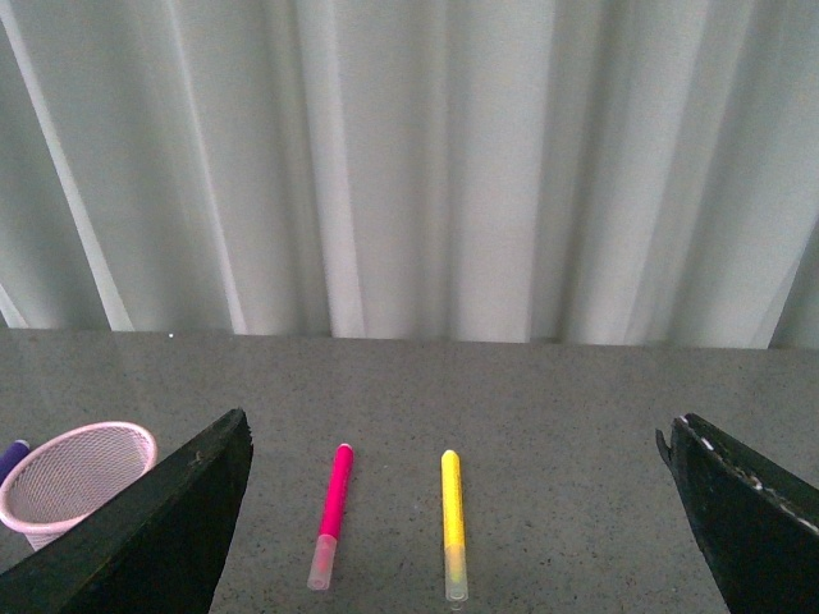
### Please find the distance between the pink pen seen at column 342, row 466 and the gripper's fingertips. Answer in mm.
About 376 millimetres

